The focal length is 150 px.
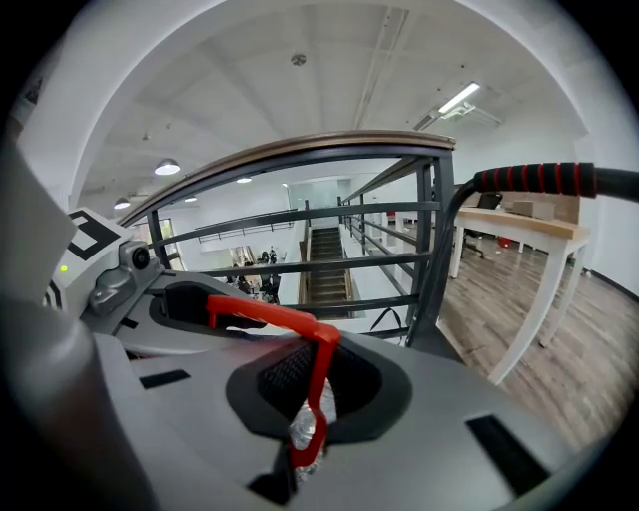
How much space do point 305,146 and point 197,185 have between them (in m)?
0.43

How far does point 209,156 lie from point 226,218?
2.93 meters

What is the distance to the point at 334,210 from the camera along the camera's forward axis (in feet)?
1.49

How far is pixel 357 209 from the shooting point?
1.464ft

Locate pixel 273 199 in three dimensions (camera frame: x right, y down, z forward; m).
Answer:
(-2.159, -2.460, 6.064)

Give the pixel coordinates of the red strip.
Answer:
(321,364)

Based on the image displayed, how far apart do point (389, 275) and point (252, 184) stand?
6.66 meters

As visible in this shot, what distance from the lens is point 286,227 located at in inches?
256.21

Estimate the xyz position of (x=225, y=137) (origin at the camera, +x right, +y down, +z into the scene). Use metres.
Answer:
(-2.983, -3.624, 3.372)

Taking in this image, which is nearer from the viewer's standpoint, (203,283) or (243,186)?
(203,283)

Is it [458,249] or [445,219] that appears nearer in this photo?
[445,219]

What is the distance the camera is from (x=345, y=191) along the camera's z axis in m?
6.37

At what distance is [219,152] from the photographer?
4.05 m

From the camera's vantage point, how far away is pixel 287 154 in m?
0.40

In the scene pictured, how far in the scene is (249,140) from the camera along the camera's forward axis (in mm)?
4009

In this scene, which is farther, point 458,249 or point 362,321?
point 458,249

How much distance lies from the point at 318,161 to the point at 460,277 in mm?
1878

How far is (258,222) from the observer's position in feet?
1.57
